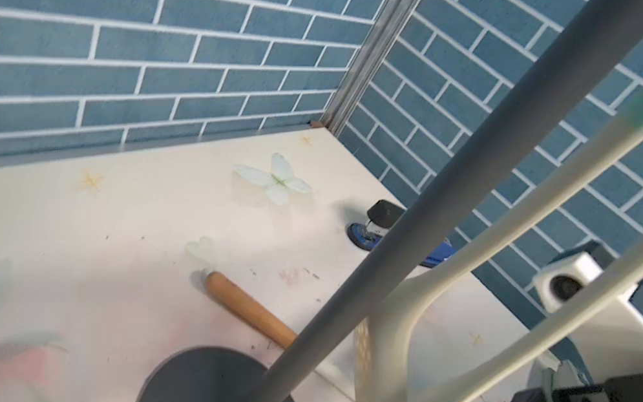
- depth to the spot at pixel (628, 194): 61.1 cm.
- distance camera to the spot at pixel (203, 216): 46.6 cm.
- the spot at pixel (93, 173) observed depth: 42.4 cm.
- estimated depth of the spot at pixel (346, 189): 66.0 cm.
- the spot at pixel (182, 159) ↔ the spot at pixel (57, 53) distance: 17.8 cm.
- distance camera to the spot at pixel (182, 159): 51.3 cm.
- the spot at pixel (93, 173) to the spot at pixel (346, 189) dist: 36.1 cm.
